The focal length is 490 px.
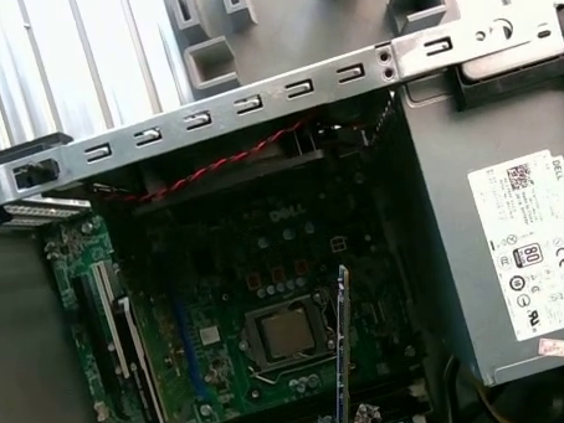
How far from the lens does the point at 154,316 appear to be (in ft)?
1.042

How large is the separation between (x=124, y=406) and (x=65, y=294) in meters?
0.094

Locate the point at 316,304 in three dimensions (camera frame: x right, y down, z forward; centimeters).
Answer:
(2.5, 6.7, 35.1)

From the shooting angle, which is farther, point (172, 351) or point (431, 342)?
point (431, 342)

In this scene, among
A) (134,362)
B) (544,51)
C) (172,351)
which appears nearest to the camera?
(544,51)

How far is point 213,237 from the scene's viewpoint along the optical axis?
365 mm

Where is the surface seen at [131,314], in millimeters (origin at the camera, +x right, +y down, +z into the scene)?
(-90, 62, 297)

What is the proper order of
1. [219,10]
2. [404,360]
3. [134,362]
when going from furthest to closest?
[219,10] → [404,360] → [134,362]

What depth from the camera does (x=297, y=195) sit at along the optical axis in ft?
1.183

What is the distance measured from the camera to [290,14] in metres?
0.377

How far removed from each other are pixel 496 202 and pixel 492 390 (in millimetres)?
204

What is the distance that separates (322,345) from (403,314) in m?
0.063

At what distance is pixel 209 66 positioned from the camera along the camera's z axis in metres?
0.362

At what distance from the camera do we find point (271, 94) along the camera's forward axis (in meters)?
0.207

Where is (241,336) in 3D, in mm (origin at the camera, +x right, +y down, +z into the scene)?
(-29, 92, 358)

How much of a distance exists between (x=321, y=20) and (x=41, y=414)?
33.4 centimetres

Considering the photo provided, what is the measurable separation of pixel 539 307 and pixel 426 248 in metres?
0.066

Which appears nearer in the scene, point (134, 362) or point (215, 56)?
point (134, 362)

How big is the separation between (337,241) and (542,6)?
193mm

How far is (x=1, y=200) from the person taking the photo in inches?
8.48

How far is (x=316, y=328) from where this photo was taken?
0.349 metres

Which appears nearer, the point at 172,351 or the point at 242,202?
the point at 172,351

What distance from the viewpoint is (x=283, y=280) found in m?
0.355
